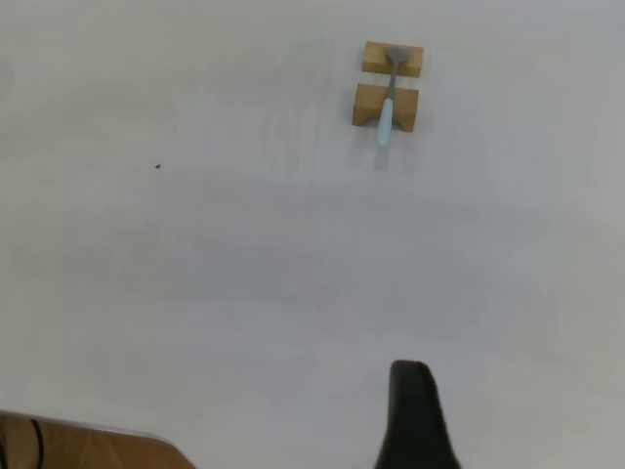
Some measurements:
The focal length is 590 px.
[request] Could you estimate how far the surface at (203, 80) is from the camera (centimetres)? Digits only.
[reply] 62.0
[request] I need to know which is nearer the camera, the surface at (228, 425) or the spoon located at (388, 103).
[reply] surface at (228, 425)
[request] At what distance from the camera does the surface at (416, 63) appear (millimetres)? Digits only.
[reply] 610
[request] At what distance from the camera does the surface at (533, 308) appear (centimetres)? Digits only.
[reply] 49.9
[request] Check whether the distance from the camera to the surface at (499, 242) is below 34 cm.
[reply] no
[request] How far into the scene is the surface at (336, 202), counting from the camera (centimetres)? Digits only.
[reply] 54.9
